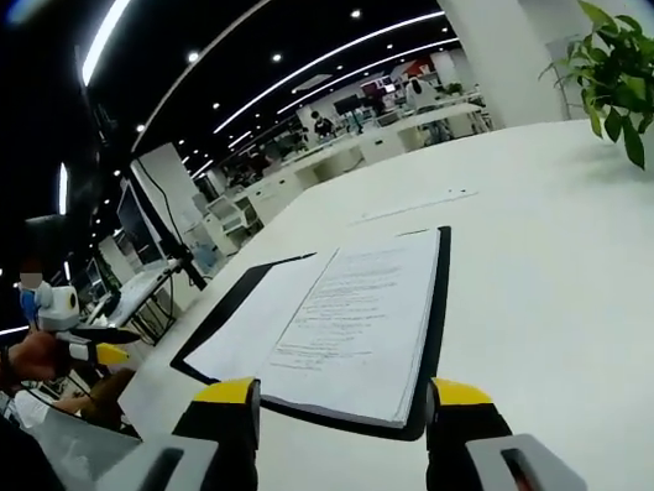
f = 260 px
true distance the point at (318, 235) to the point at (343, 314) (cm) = 33.0
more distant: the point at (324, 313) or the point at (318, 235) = point at (318, 235)
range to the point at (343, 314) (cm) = 30.8
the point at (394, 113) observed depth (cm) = 377.1
